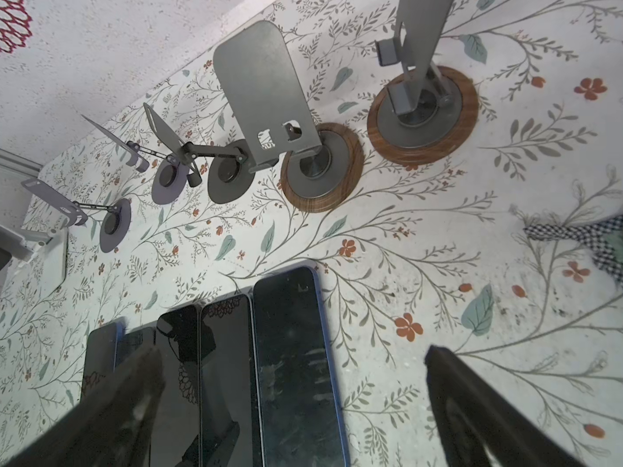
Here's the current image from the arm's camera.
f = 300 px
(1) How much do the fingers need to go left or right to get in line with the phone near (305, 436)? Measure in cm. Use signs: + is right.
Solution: +0.7
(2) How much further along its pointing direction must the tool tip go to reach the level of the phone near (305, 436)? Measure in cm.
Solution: 6.6
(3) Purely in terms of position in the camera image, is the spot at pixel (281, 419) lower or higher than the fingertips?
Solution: lower
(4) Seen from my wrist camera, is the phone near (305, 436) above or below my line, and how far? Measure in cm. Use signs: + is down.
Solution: +17.2
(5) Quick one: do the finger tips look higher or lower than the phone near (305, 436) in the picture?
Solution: higher
